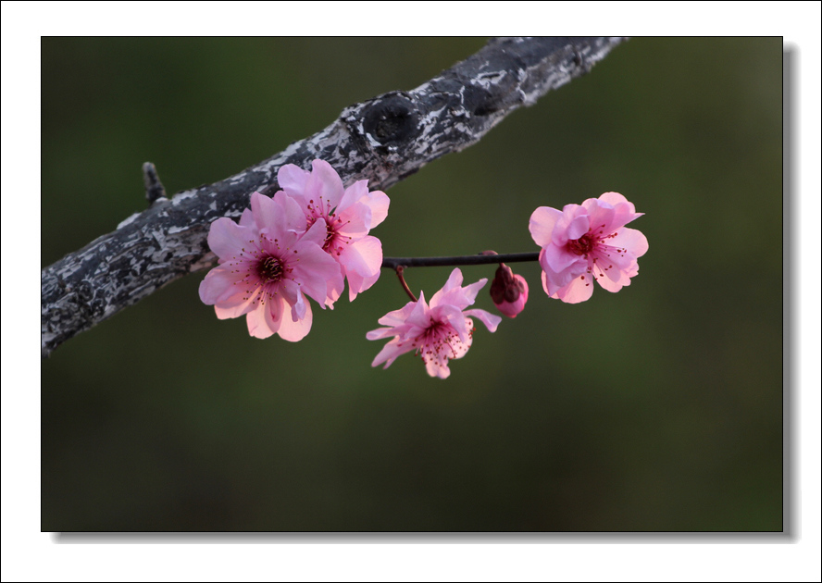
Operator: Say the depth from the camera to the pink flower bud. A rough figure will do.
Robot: 0.18m
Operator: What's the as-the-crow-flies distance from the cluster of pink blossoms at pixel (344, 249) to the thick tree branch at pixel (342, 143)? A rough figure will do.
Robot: 0.03m
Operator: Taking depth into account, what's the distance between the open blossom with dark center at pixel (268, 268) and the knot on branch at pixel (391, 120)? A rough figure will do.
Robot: 0.04m
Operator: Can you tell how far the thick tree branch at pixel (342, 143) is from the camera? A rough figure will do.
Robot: 0.17m
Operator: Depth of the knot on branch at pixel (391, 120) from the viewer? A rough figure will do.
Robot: 0.17m
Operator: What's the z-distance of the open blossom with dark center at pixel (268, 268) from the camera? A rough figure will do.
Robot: 0.16m
